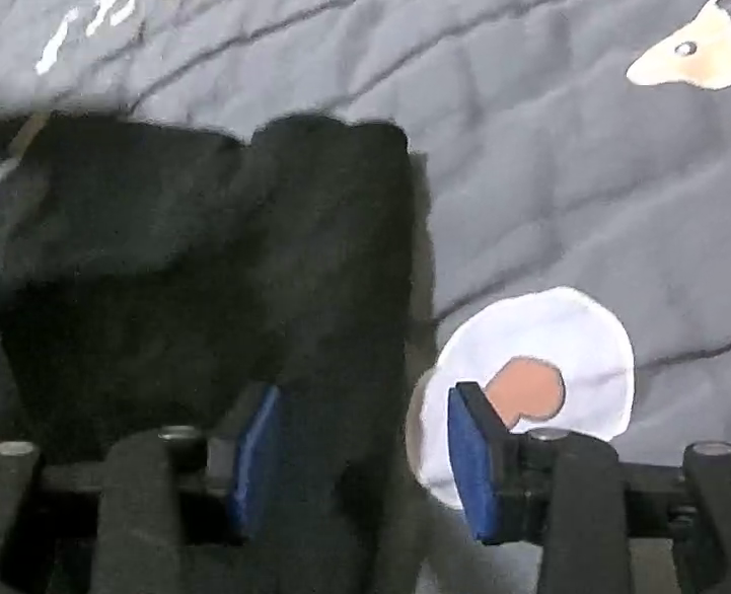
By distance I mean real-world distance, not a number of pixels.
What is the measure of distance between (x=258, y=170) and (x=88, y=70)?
221 mm

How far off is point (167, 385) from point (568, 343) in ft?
0.395

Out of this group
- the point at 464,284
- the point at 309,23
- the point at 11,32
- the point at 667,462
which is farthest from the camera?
the point at 11,32

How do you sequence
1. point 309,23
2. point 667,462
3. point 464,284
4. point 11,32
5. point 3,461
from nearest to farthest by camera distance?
point 3,461 < point 667,462 < point 464,284 < point 309,23 < point 11,32

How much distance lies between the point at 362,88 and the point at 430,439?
6.63 inches

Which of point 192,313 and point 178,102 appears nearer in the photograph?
point 192,313

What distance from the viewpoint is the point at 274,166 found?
0.872 ft

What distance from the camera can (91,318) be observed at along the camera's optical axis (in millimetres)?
254

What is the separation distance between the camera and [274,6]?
1.263 feet

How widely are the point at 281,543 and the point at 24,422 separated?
11.6 cm

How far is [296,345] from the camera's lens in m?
0.218

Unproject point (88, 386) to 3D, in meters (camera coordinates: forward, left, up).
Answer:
(0.239, 0.092, -0.031)

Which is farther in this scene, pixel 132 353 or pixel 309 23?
pixel 309 23

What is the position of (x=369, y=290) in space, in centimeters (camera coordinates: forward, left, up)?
(22.2, -0.1, 0.2)

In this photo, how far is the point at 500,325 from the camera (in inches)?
8.59

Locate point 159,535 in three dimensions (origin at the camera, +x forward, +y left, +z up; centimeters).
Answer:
(7.4, 2.1, -2.5)

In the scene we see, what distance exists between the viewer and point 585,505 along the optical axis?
3.26 inches

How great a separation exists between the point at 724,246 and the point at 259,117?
0.695 feet

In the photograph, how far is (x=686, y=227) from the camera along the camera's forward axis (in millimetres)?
209

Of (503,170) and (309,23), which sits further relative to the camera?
(309,23)

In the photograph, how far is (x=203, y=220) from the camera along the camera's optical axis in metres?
0.263

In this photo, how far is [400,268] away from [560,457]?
0.441 ft

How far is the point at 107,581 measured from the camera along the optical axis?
66 mm
